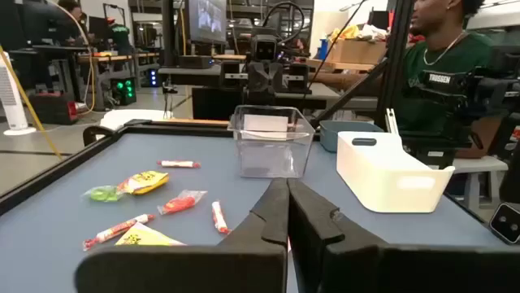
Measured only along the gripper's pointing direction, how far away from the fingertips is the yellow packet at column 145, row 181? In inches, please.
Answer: 12.1 inches.
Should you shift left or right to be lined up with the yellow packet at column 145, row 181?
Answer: Left.
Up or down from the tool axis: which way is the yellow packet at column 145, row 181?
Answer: Down.
